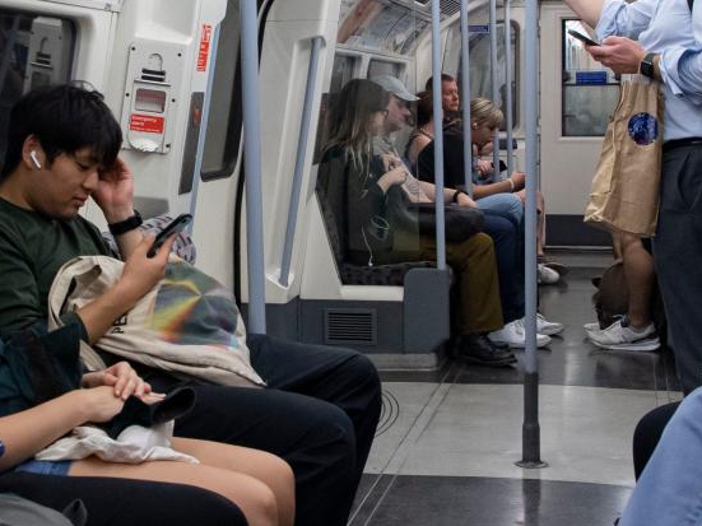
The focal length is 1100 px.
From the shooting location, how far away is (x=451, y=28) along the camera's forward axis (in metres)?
8.96

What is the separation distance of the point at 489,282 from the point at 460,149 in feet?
5.32

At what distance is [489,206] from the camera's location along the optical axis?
6807 mm

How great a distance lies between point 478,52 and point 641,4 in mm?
6006

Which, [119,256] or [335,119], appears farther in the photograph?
[335,119]

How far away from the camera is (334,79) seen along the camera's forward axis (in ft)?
20.1

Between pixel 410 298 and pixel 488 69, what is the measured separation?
3.83 meters

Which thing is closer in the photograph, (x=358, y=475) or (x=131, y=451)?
(x=131, y=451)

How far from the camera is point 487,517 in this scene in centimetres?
367

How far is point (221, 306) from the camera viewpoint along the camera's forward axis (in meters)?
2.79

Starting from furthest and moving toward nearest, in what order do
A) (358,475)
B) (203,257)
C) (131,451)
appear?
(203,257), (358,475), (131,451)

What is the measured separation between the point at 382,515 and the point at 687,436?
2032mm

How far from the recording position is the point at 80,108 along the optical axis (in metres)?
2.67

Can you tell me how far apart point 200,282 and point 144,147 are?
1.67m

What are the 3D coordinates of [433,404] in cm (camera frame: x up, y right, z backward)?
(-64, 39, -512)

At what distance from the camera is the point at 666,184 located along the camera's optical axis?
3.14 meters

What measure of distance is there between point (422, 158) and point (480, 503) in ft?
11.2

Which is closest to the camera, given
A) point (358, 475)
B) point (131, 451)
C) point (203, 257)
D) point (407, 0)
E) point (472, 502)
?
point (131, 451)

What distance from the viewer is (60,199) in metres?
2.73

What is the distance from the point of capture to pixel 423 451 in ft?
14.4

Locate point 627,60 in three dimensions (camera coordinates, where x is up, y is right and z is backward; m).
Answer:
(0.58, 0.79, -3.05)

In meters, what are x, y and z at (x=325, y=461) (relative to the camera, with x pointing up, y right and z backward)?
(-0.46, -0.05, -2.63)

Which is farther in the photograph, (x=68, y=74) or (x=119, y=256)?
(x=68, y=74)
